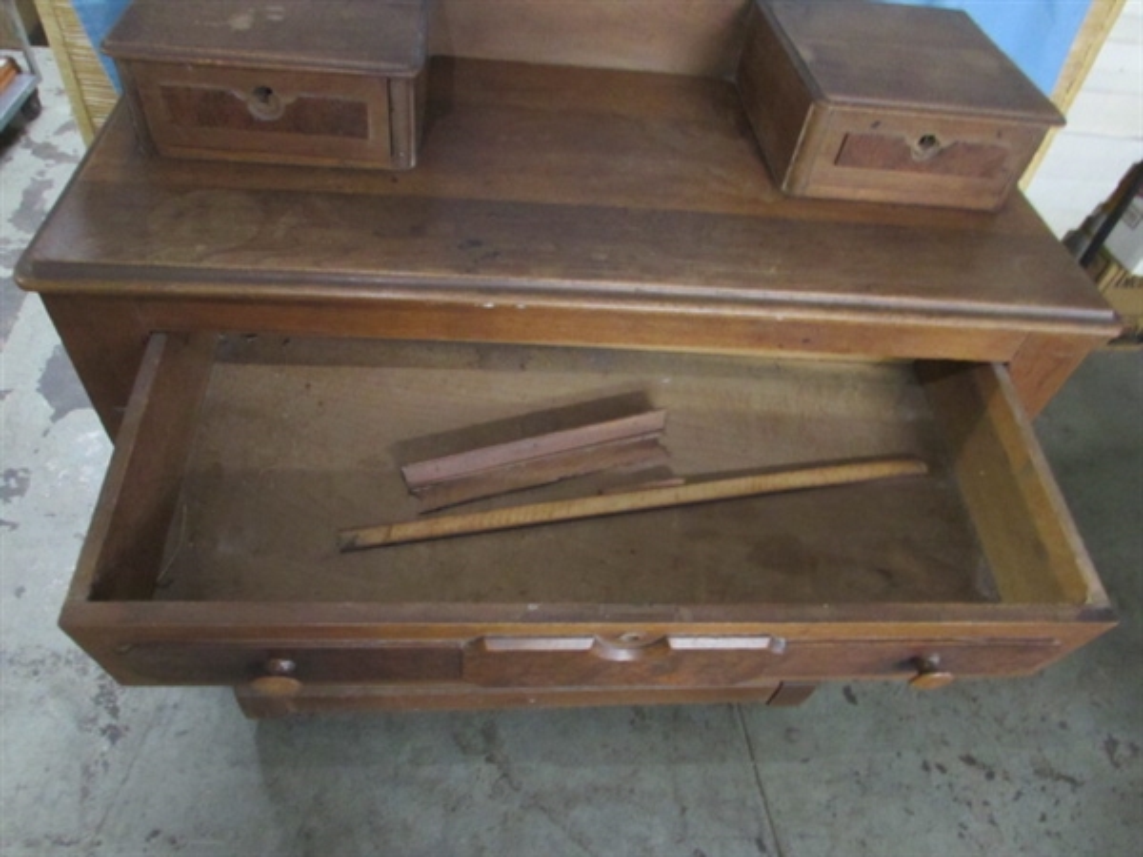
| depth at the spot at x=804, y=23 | 1.173 meters |
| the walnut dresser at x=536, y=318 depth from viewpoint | 1.038 meters |
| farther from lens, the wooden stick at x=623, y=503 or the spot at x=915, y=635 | The wooden stick at x=623, y=503 |
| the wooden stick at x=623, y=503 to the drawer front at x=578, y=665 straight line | 0.215 meters |
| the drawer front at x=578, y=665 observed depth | 0.983 meters |
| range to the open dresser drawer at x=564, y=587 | 1.107 meters |
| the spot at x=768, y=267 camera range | 1.054 meters |
